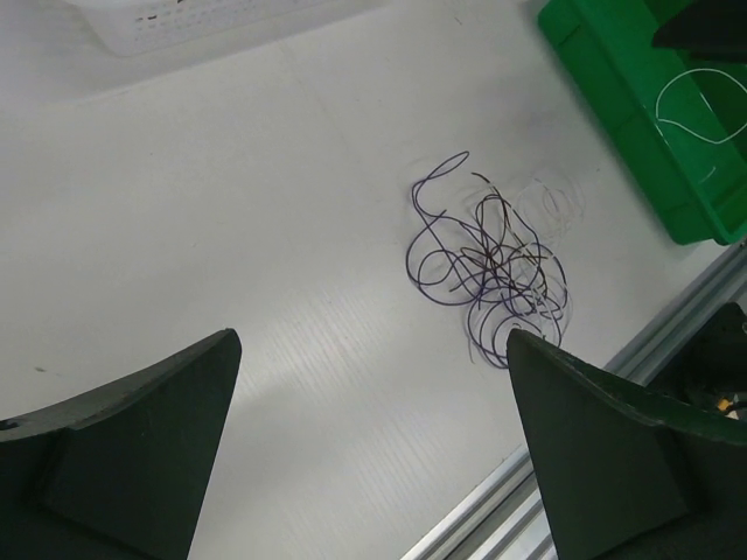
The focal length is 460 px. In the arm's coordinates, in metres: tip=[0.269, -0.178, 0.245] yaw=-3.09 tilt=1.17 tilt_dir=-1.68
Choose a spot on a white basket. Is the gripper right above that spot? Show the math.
White basket: pixel (133, 26)
Going straight down, the gripper lands at: (272, 378)
Gap right in the picture ≈ -0.121 m
Gap up in the picture ≈ 0.248 m
Picture right, in the arm's axes = (cos(yaw), sin(yaw)) = (cos(-3.09), sin(-3.09)) = (-0.999, -0.052)
Picture up, in the arm's axes = (-sin(yaw), cos(yaw)) = (0.052, -0.999)
Move = gap right * picture right + gap up * picture up = -0.121 * (-0.999, -0.052) + 0.248 * (0.052, -0.999) = (0.134, -0.241) m
Goal = tip + move = (0.269, -0.178) + (0.134, -0.241) = (0.403, -0.419) m
Length of the move = sqrt(0.134^2 + (-0.241)^2) = 0.276 m
Lined up (within 0.02 m)? 0.276 >= 0.02, so no
